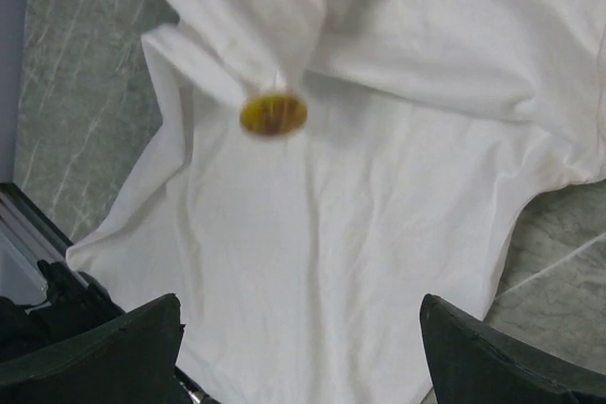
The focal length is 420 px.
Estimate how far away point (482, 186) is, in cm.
27.1
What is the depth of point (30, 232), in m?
0.64
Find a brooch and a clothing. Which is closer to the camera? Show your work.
Brooch: at (272, 114), depth ≈ 27.8 cm
Clothing: at (392, 235), depth ≈ 31.3 cm
Depths: 27.8 < 31.3
Closer: brooch
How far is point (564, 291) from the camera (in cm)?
26.1
